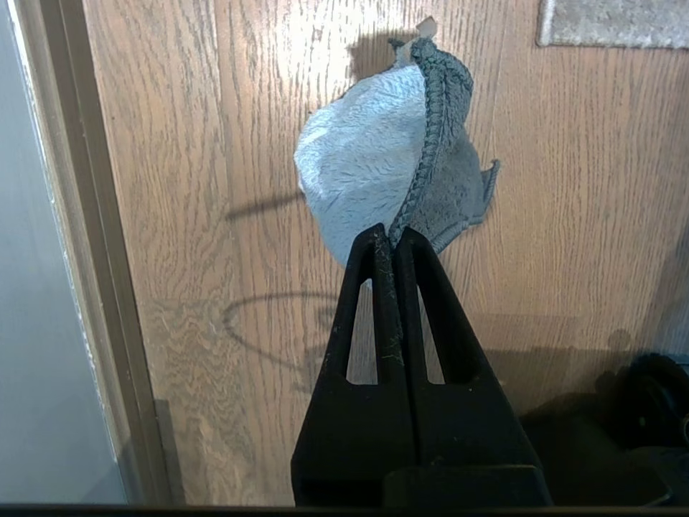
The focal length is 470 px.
Of the two, the spot at pixel 104,439 and the spot at pixel 484,92, which one is farther back?

The spot at pixel 104,439, I'd say.

So how far is the spot at pixel 320,304 from the spot at pixel 598,110?

I get 336mm.

Which is farther from the spot the photo was taken from, the spot at pixel 320,304 or the spot at pixel 639,459?

The spot at pixel 320,304 lies farther out.

What's the distance to the spot at pixel 117,441 from the camera position?

The camera is 522mm from the spot at pixel 117,441.

What is the distance between the camera and the spot at pixel 598,110?

It's about 433mm away.

Find the distance between the spot at pixel 350,41 and the camera.

I'd estimate 420mm.

Distance, the spot at pixel 484,92 to the spot at pixel 104,439?

Close to 527mm.

